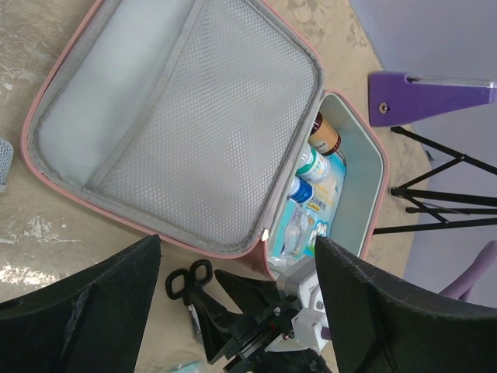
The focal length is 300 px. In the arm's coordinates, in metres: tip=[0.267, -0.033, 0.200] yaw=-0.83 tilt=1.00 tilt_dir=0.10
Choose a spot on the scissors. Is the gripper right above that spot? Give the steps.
Scissors: at (189, 275)
Spot straight below the gripper: (123, 203)
Error right in the picture ≈ 0.088 m
Error up in the picture ≈ -0.098 m
Picture right, in the arm's axes = (cos(yaw), sin(yaw)) = (cos(-0.83), sin(-0.83)) = (0.675, -0.738)
Picture up, in the arm's axes = (-sin(yaw), cos(yaw)) = (0.738, 0.675)
Move = error right × picture right + error up × picture up = 0.088 × (0.675, -0.738) + (-0.098) × (0.738, 0.675) = (-0.013, -0.131) m
New position = tip + move = (0.267, -0.033) + (-0.013, -0.131) = (0.254, -0.164) m
Distance to move = √((-0.013)² + (-0.131)²) = 0.132 m
Lined up (within 0.02 m)? 0.132 ≥ 0.02, so no
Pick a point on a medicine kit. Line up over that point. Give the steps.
Medicine kit: at (175, 109)
Spot straight below the gripper: (123, 203)
Error right in the picture ≈ 0.046 m
Error up in the picture ≈ 0.083 m
Picture right, in the arm's axes = (cos(yaw), sin(yaw)) = (cos(-0.83), sin(-0.83)) = (0.675, -0.738)
Picture up, in the arm's axes = (-sin(yaw), cos(yaw)) = (0.738, 0.675)
Move = error right × picture right + error up × picture up = 0.046 × (0.675, -0.738) + 0.083 × (0.738, 0.675) = (0.092, 0.022) m
New position = tip + move = (0.267, -0.033) + (0.092, 0.022) = (0.359, -0.011) m
Distance to move = √(0.092² + 0.022²) = 0.095 m
Already lined up (within 0.02 m)? 0.095 ≥ 0.02, so no
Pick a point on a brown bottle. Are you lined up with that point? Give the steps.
Brown bottle: at (324, 139)
Spot straight below the gripper: (123, 203)
Error right in the picture ≈ 0.286 m
Error up in the picture ≈ 0.067 m
Picture right, in the arm's axes = (cos(yaw), sin(yaw)) = (cos(-0.83), sin(-0.83)) = (0.675, -0.738)
Picture up, in the arm's axes = (-sin(yaw), cos(yaw)) = (0.738, 0.675)
Move = error right × picture right + error up × picture up = 0.286 × (0.675, -0.738) + 0.067 × (0.738, 0.675) = (0.242, -0.166) m
New position = tip + move = (0.267, -0.033) + (0.242, -0.166) = (0.509, -0.199) m
Distance to move = √(0.242² + (-0.166)²) = 0.293 m
Lined up (within 0.02 m)? 0.293 ≥ 0.02, so no
